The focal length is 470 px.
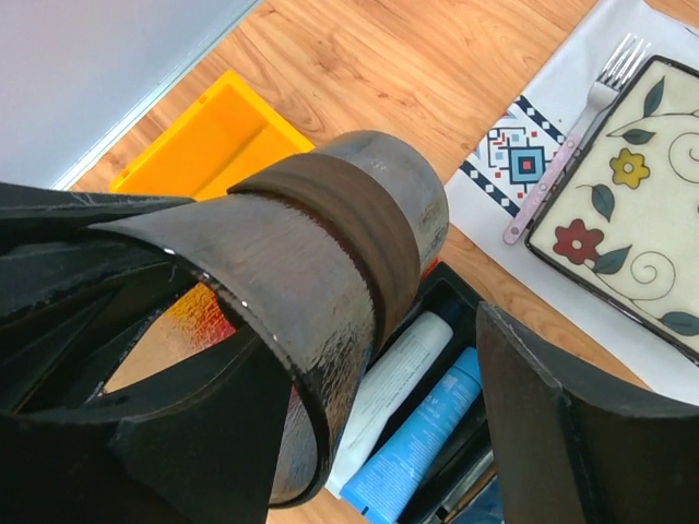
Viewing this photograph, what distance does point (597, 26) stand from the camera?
0.404 meters

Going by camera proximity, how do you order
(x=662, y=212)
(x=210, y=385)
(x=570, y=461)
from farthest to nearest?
1. (x=662, y=212)
2. (x=210, y=385)
3. (x=570, y=461)

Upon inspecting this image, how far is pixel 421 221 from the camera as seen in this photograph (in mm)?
149

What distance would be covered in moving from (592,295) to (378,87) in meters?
0.276

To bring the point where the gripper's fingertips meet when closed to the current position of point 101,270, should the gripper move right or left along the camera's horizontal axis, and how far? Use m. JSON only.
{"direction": "left", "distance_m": 0.058}

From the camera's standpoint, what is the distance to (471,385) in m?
0.355

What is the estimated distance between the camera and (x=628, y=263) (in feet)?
1.198

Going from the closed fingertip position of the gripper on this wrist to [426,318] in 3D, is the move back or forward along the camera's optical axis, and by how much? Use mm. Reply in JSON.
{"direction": "forward", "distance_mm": 221}

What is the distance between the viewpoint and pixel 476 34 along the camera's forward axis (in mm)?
447

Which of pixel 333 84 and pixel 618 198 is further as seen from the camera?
pixel 333 84

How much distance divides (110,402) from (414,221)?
0.097m

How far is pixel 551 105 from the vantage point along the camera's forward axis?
1.332 ft

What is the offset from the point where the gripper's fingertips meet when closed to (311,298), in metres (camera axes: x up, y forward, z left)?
(0.009, -0.049, 0.014)

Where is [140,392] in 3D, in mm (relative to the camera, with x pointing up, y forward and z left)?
(-22, 83, 36)

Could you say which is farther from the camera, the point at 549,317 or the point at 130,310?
the point at 549,317

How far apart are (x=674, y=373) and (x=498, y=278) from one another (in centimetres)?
15.8

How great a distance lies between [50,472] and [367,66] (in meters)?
0.471

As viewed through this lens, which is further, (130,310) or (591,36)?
(591,36)

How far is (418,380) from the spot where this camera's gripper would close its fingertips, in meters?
0.231

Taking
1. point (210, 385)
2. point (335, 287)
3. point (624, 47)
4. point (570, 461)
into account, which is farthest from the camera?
point (624, 47)

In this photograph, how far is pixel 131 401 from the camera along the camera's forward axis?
0.077 metres

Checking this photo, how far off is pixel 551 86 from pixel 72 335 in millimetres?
422

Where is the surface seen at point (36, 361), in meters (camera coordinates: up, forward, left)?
(-0.021, 0.105, 0.067)

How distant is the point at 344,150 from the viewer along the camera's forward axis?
0.498 feet

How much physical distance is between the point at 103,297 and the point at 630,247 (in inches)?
15.20

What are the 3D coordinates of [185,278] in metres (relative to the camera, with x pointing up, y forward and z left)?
(-0.005, 0.133, 0.045)

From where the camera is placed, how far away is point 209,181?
0.469 meters
